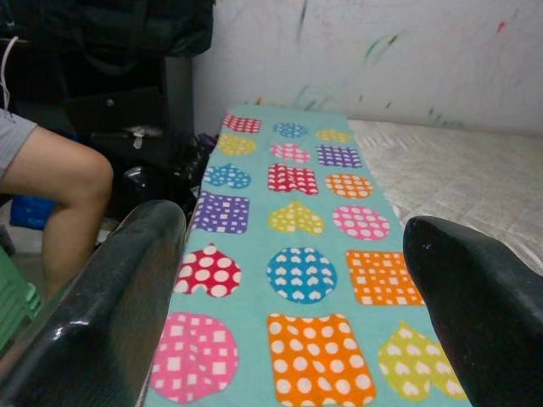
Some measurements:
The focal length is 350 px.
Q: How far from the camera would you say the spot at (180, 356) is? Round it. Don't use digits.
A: forty-eight centimetres
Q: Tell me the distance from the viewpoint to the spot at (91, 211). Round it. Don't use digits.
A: seventy-eight centimetres
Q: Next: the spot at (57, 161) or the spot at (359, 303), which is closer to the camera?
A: the spot at (359, 303)
